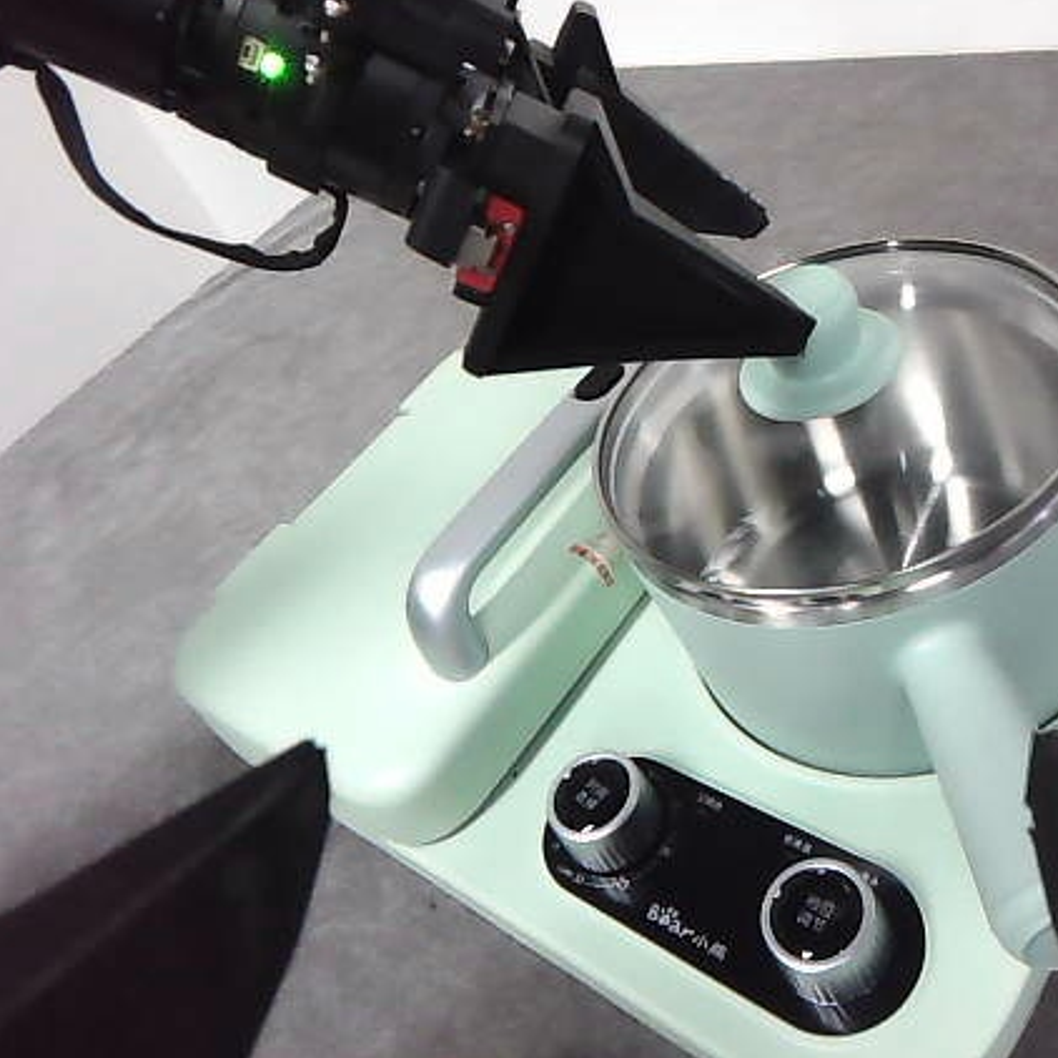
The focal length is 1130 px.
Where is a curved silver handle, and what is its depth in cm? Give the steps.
Pixel: (447, 633)
Edges: (429, 661), (544, 416)
Span in the image = sqrt((544 - 429)^2 + (661 - 416)^2) = 271 px
Physical span: about 10.0 cm
Distance = focal length * physical span / span in the image = 1130 * 10.0 / 271 = 41.7 cm
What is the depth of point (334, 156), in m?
0.267
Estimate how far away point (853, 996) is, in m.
0.307
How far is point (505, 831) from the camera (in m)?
0.388
